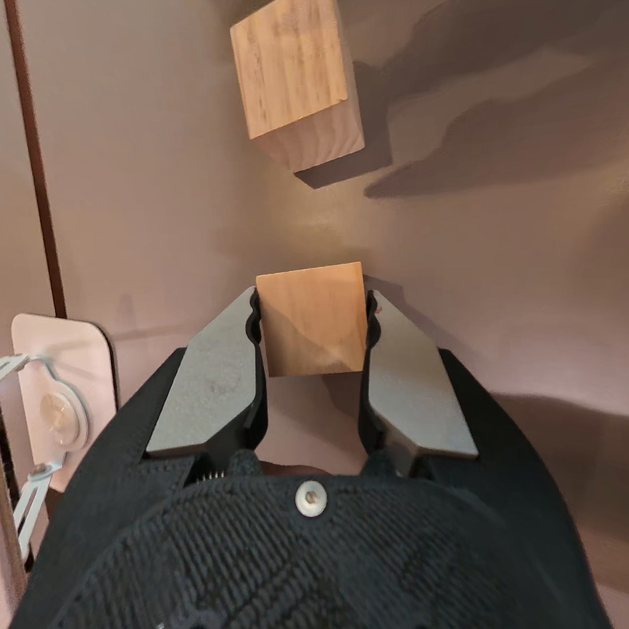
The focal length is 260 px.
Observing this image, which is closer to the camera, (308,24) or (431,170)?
(308,24)

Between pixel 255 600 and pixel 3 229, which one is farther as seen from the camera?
pixel 3 229

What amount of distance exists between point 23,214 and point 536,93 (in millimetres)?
445

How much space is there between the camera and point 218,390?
76 millimetres

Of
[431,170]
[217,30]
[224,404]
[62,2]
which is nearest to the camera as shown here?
[224,404]

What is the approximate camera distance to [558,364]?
0.145m

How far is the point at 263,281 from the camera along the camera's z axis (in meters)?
0.128

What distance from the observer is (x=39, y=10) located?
229 millimetres

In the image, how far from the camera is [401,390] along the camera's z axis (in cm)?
7.6

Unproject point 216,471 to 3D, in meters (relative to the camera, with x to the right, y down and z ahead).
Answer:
(-0.025, 0.040, 0.066)

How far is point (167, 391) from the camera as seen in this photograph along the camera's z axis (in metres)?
0.075

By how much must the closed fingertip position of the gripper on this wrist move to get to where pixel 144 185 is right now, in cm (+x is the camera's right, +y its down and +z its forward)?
(-14.2, -9.3, 6.8)

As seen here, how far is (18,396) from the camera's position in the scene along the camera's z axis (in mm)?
341

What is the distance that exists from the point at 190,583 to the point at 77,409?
1.152 ft

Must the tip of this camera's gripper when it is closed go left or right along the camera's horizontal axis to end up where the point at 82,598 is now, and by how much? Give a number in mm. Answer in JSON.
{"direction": "left", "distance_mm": 34}

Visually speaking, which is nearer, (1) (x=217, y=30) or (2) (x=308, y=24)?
(2) (x=308, y=24)

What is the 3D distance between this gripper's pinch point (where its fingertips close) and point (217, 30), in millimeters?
192

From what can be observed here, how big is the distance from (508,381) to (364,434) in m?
0.125

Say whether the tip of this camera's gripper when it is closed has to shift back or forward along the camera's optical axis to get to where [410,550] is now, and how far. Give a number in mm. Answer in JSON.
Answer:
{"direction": "back", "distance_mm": 109}

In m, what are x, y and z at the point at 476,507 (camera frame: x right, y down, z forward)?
(0.032, 0.038, 0.052)

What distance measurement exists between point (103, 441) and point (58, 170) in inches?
12.55

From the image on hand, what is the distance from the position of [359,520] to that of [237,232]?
0.632 ft

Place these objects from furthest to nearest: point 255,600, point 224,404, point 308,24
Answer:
point 308,24, point 224,404, point 255,600

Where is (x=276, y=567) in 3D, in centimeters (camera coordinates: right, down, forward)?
(-0.6, 4.0, 4.2)

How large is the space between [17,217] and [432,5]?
0.413 metres

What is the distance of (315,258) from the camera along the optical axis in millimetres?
181

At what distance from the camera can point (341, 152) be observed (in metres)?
0.159
